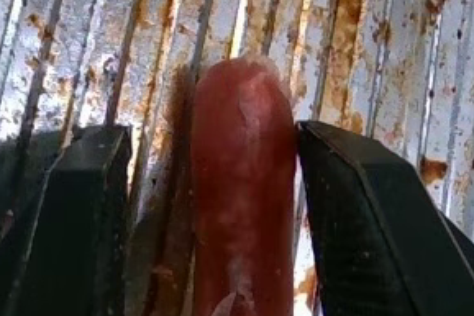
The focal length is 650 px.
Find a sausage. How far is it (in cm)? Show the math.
Location: (243, 192)
Opposite edges: (193, 271), (292, 272)
Apparent size = sqrt((292 - 193)**2 + (272 - 271)**2) = 99 px
Physical size ~ 1.5 cm
Distance = focal length * physical size / apparent size = 650 * 1.5 / 99 = 9.8 cm
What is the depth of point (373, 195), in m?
0.074
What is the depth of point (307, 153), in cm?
10.0
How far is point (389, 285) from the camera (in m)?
0.066
